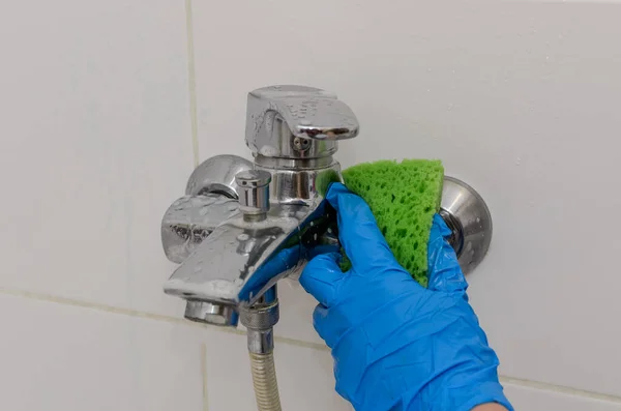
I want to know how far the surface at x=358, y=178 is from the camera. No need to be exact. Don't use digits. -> fifty-seven centimetres
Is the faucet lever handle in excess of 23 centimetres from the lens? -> yes
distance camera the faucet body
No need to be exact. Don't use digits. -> fifty-two centimetres
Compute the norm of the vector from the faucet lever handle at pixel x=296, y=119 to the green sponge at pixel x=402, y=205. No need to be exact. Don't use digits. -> nine centimetres
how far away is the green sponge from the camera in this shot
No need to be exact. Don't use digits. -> fifty-five centimetres
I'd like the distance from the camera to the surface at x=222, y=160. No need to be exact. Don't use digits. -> sixty-one centimetres
